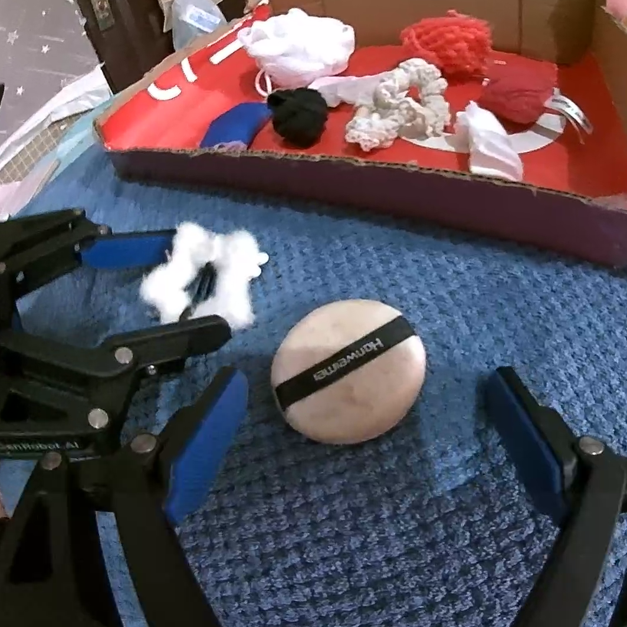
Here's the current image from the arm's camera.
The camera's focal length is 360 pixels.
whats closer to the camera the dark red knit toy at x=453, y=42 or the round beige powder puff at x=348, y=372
the round beige powder puff
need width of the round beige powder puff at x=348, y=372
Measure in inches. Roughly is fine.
2 in
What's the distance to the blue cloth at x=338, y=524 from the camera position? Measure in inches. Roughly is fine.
4 in
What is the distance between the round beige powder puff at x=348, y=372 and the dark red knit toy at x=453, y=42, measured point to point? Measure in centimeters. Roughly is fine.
24 cm
